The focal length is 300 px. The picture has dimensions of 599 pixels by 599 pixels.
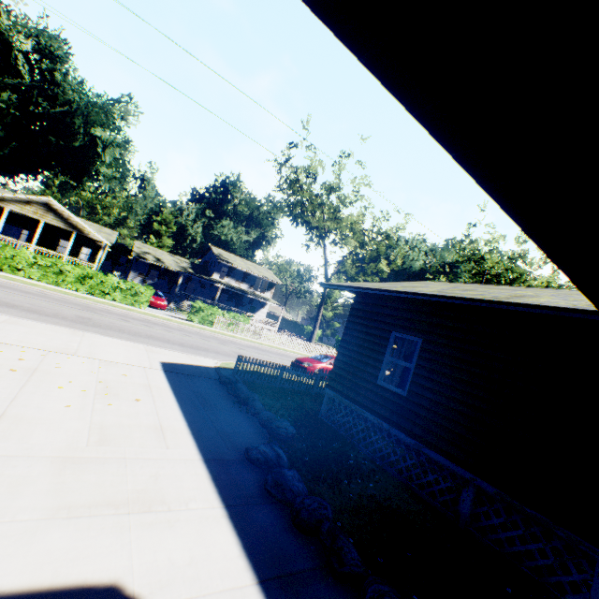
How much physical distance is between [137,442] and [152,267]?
38486 mm

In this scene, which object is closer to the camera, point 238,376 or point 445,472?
point 445,472

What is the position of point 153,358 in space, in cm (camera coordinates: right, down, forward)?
(-531, 215, 1086)

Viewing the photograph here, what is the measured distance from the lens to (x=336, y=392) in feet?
32.9

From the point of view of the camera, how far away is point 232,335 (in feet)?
84.8

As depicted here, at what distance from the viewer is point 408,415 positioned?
7.72 metres

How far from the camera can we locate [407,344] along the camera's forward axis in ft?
40.3

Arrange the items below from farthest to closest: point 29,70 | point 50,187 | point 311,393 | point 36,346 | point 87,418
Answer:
point 50,187
point 29,70
point 311,393
point 36,346
point 87,418

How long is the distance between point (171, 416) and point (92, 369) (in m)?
3.10

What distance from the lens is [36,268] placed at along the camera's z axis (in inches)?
790

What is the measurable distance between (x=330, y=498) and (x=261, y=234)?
211ft

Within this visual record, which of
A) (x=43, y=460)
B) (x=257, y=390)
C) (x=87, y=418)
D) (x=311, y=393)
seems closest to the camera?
(x=43, y=460)

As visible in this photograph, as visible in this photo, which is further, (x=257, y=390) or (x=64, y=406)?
(x=257, y=390)

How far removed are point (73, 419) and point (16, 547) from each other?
2837 mm

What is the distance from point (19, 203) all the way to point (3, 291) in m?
18.7

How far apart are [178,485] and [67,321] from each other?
11.1m

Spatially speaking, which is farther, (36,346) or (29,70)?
(29,70)

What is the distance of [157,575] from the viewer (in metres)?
3.11

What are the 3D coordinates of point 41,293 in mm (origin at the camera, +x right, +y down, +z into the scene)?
(-14555, -343, 16906)

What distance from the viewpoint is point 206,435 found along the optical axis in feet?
21.2

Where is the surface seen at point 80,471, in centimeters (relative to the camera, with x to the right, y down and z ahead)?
(-308, 242, 422)

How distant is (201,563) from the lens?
3400mm

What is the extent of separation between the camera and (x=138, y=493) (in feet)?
13.6
